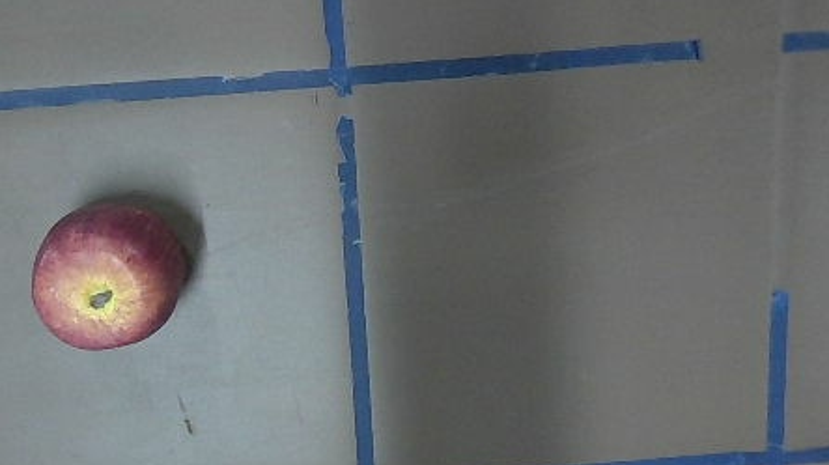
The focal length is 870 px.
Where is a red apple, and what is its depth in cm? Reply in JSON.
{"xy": [109, 277], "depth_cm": 42.2}
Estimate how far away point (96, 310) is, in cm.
42.7
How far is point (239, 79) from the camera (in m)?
0.47
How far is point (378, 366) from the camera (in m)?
0.50
